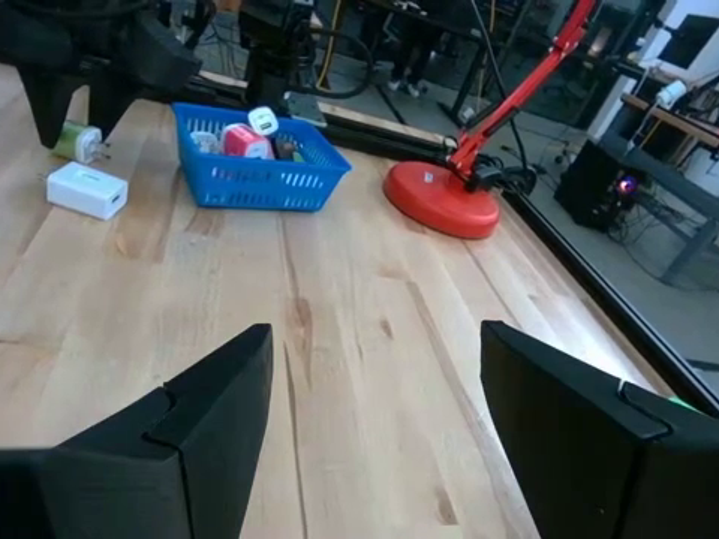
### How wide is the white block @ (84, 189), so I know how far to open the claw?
~3.6 centimeters

